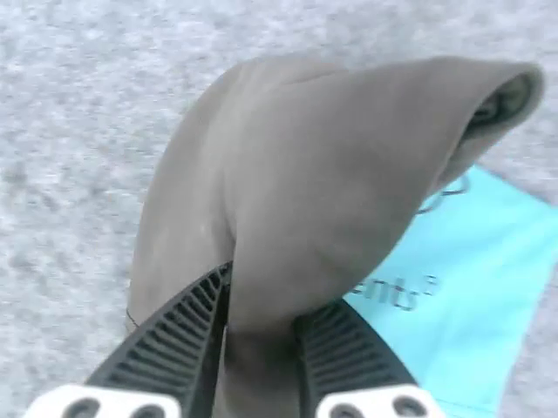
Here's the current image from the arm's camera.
<question>Tell me if the grey worktop at column 78, row 131 is nearer to the camera than 500 mm. Yes or no?</question>
<answer>yes</answer>
<question>Tell me if the teal shirt at column 452, row 321 is nearer to the camera than 130 mm. Yes or no?</question>
<answer>no</answer>
<question>Tell me if the point at column 147, row 13 is nearer to the camera than 100 mm. Yes or no?</question>
<answer>no</answer>
<question>Tell me if the point at column 151, row 31 is nearer to the camera than 550 mm. Yes or no?</question>
<answer>yes</answer>
<question>Tell me if the point at column 75, row 276 is nearer to the camera than 300 mm. Yes or no?</question>
<answer>yes</answer>
<question>Tell me if the point at column 40, row 241 is nearer to the camera than 350 mm. Yes or no?</question>
<answer>yes</answer>
<question>I'm wondering how far the grey worktop at column 78, row 131 is from the teal shirt at column 452, row 321.</question>
<answer>249 mm</answer>
<question>Need depth of the point at column 527, row 298 from the camera.</question>
<answer>254 mm</answer>
